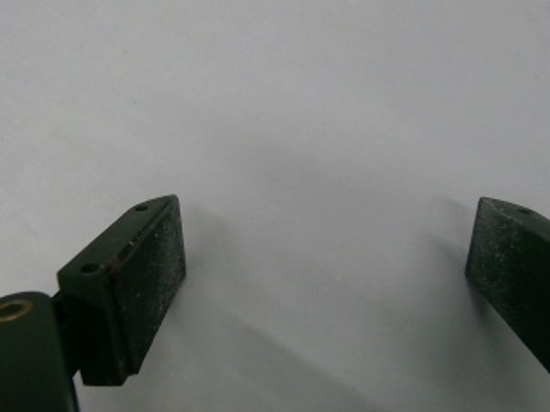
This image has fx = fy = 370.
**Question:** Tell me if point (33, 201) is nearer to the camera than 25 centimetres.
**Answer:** Yep.

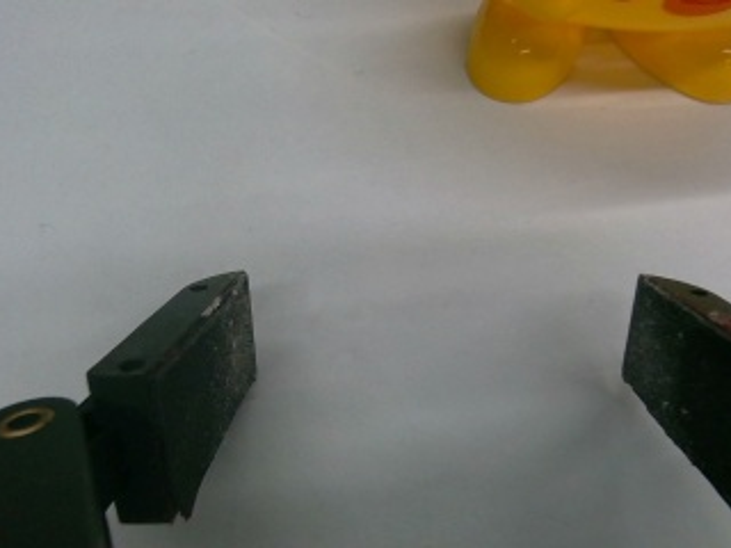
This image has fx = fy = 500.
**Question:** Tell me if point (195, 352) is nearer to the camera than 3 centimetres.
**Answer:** Nope.

